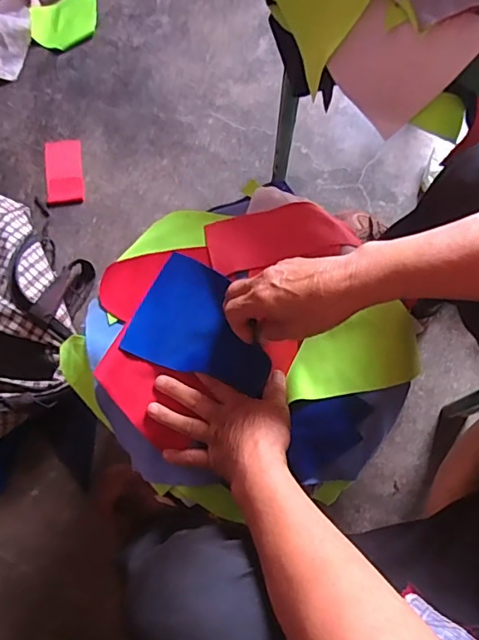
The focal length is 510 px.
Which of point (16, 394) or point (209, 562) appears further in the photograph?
point (16, 394)

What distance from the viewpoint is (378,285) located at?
0.39m

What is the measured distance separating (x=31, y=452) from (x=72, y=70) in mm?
729

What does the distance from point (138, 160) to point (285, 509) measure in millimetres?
778

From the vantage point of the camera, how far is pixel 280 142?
77.4 centimetres

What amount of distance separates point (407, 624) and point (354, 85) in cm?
42.8

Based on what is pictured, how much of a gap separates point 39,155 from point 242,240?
0.61 meters

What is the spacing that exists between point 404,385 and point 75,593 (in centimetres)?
58.0

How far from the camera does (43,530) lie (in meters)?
0.76

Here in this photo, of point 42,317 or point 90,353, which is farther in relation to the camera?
point 42,317

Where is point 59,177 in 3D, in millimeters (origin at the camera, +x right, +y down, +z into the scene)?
(-326, -254, 951)

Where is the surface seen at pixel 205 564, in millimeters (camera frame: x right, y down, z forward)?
(-24, 174, 348)

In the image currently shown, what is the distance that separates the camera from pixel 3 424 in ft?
2.42

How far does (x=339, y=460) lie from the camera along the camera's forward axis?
50.2 centimetres

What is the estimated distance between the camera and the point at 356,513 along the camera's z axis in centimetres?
73.9

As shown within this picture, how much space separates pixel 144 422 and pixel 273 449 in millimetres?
153

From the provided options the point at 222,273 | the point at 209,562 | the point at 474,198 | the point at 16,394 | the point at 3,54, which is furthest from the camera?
the point at 3,54

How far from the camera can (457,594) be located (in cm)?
34.9

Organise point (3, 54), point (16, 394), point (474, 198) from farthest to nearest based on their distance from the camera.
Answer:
1. point (3, 54)
2. point (16, 394)
3. point (474, 198)

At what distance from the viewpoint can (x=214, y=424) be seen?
477 millimetres

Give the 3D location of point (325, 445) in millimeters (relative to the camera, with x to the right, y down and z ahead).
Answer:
(86, 125, 495)

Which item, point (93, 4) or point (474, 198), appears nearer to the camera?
point (474, 198)

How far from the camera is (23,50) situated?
1.05 metres
